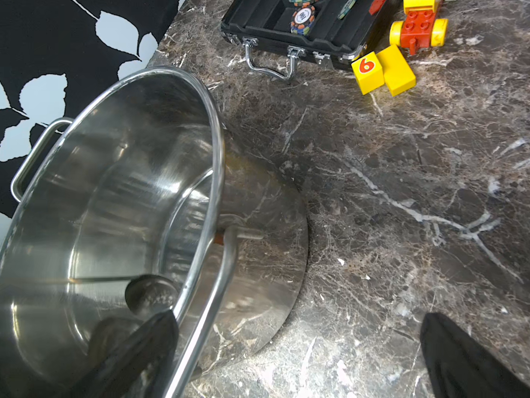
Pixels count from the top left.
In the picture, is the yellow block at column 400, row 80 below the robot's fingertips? No.
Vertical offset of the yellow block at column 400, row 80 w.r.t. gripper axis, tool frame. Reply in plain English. Offset is 2.0 inches up.
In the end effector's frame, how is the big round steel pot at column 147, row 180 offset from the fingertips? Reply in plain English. The gripper should go 7.5 inches to the left, 2.3 inches down and 8.7 inches forward.
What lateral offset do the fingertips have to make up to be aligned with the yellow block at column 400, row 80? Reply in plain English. Estimate: 4.8 inches to the right.
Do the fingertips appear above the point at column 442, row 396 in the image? Yes.
